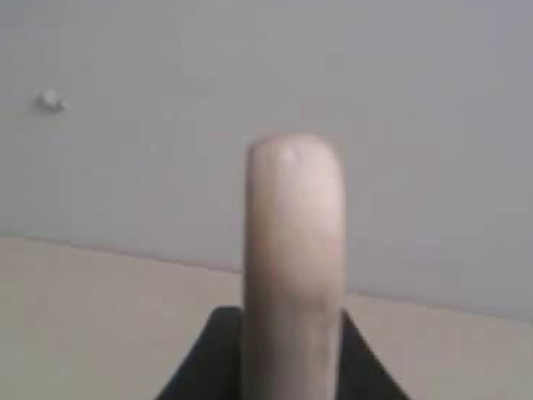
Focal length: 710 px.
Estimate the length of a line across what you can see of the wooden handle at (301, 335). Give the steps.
Real size ~ 1.2 cm
Endpoints: (243, 334), (339, 337)
Apparent size = sqrt((339 - 243)**2 + (337 - 334)**2) = 96 px
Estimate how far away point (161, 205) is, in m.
0.521
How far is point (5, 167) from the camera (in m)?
0.555
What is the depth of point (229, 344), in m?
0.100
